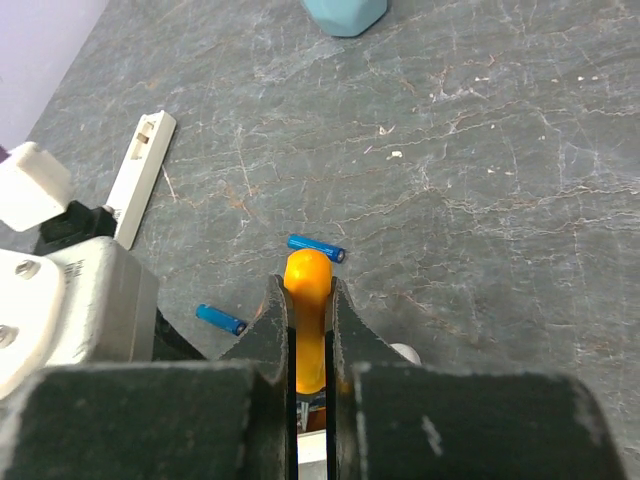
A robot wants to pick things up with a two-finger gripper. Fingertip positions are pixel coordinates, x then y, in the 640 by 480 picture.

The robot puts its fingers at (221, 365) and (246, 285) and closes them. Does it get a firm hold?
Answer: Yes

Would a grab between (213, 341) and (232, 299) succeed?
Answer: Yes

